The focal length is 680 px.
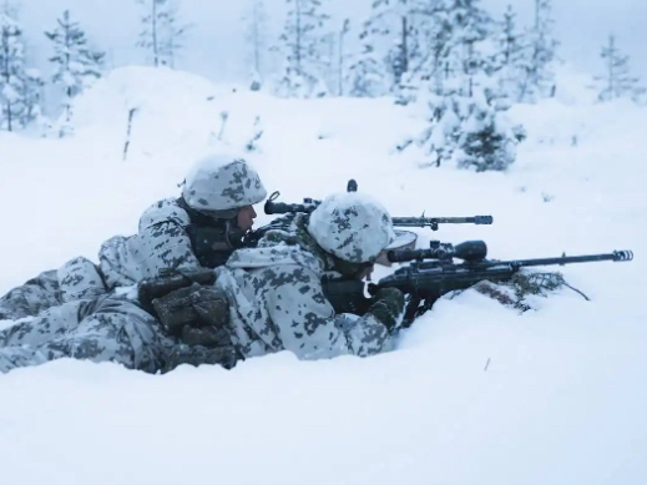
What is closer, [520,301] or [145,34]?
[520,301]

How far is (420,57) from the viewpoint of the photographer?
24370mm

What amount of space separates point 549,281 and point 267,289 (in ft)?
7.93

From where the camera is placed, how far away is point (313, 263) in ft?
14.4

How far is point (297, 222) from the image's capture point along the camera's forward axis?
495 cm

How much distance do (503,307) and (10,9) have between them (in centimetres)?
3577

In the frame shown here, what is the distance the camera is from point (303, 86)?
29.0m

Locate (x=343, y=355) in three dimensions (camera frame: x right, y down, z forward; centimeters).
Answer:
(12, 69, 416)

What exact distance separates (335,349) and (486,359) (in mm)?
864

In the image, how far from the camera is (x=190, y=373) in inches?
146

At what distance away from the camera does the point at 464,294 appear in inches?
201

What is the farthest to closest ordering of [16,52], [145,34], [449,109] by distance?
[145,34] → [16,52] → [449,109]

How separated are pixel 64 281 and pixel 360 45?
28.4 metres

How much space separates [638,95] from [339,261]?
43895mm

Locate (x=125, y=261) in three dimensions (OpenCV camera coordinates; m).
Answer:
(-1.63, 0.16, 5.44)

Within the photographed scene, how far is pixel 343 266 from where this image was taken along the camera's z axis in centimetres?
470

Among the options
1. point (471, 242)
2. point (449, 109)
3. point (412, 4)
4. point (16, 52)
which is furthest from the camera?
point (16, 52)

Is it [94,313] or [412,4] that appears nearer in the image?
[94,313]

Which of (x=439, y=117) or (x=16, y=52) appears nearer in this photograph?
(x=439, y=117)

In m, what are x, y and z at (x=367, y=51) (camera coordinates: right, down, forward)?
(2.05, -9.13, 32.54)

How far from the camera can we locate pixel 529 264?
469 cm

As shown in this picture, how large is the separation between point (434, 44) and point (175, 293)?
17.2 metres

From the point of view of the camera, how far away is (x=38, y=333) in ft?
13.3
